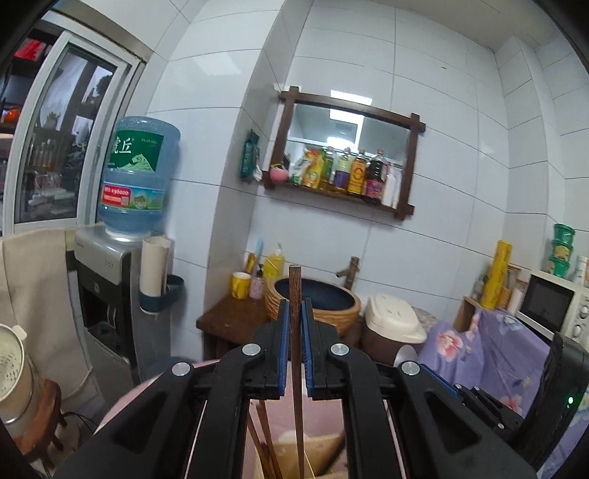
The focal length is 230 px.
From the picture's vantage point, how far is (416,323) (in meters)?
0.644

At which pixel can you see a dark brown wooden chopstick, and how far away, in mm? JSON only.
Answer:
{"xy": [295, 332], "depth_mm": 114}

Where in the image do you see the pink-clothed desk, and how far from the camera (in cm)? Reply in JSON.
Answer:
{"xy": [325, 422], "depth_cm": 40.5}

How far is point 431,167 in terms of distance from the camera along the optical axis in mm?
1016

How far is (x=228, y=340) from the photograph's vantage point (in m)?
0.760

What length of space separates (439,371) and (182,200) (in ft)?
3.778

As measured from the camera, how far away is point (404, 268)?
43.01 inches

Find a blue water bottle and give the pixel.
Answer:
(137, 176)

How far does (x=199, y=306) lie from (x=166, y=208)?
41.1 cm

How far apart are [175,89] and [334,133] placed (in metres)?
0.813

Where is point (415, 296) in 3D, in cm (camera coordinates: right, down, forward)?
(66.3, 30.7, 109.8)

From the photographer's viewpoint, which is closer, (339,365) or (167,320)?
(339,365)

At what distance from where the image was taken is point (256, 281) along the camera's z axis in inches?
41.12

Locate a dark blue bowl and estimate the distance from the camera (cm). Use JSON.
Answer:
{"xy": [317, 299], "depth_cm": 101.6}

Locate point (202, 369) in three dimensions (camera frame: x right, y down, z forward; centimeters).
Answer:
(-3.4, 4.8, 7.0)

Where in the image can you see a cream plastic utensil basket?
(325,455)

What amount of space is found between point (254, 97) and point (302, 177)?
42.9cm

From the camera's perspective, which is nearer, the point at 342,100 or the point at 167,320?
the point at 167,320

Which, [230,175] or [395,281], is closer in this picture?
[230,175]

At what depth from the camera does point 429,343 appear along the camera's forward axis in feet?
2.258

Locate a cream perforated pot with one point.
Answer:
(12, 365)

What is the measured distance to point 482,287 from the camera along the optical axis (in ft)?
3.091

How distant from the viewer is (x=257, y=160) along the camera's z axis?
89.8 centimetres
